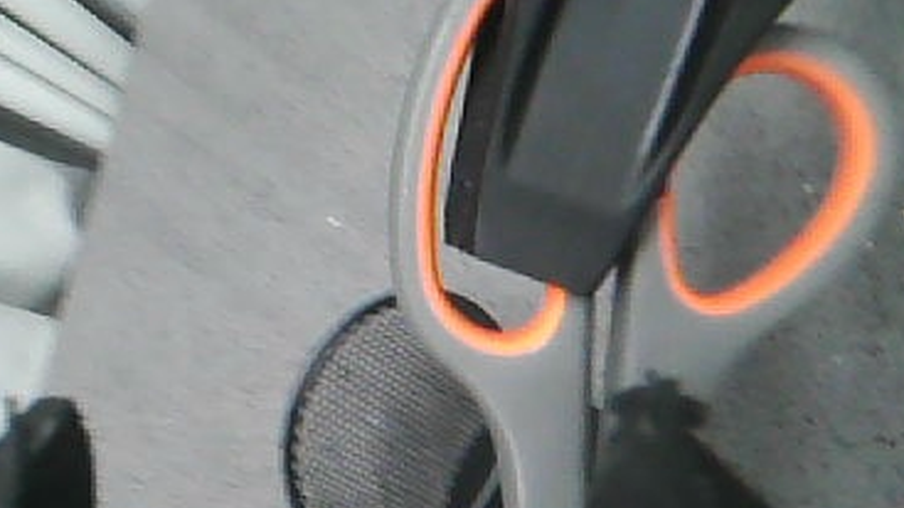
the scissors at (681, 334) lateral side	right
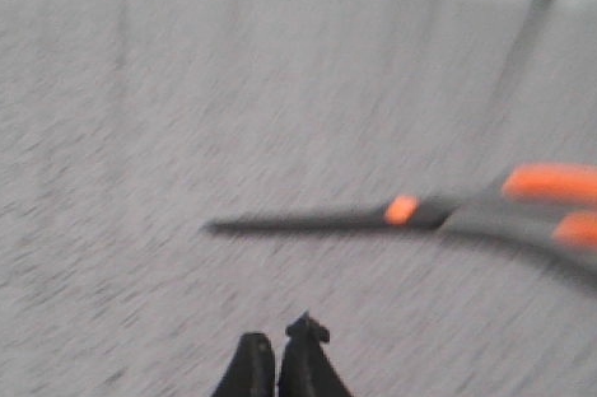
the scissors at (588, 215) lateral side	right
